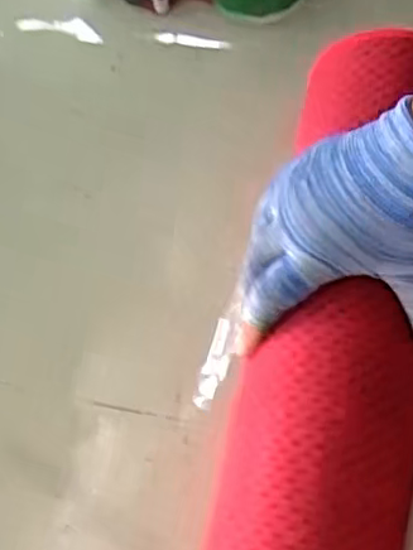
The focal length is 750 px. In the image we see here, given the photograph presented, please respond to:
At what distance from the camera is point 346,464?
1.273ft

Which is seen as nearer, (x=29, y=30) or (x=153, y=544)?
(x=153, y=544)

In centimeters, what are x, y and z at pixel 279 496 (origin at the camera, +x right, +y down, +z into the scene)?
(3.9, 11.6, 38.7)

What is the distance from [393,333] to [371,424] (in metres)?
0.053

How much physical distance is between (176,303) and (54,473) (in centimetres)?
14.6

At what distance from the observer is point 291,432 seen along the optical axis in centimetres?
39.9

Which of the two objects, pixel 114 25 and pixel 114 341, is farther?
pixel 114 25

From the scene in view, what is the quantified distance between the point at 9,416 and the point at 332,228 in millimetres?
260

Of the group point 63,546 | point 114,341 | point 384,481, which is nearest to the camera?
point 384,481

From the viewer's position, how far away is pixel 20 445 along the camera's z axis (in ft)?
1.656

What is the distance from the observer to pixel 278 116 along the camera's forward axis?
56.9cm

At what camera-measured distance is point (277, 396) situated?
413 millimetres

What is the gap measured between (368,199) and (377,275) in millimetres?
43

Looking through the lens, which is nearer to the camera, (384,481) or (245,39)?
(384,481)

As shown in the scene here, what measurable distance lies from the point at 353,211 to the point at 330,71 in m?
0.144

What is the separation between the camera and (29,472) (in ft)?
1.629

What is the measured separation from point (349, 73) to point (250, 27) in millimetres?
137

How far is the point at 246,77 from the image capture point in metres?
0.575

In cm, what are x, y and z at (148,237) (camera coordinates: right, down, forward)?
(-4.2, -2.7, 55.5)

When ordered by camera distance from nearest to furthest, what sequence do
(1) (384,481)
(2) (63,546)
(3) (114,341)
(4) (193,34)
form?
(1) (384,481) < (2) (63,546) < (3) (114,341) < (4) (193,34)

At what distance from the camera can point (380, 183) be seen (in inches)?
15.69

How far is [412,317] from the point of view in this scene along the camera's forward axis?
41.6 cm

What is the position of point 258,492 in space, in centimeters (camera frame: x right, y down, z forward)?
(2.8, 11.7, 39.4)
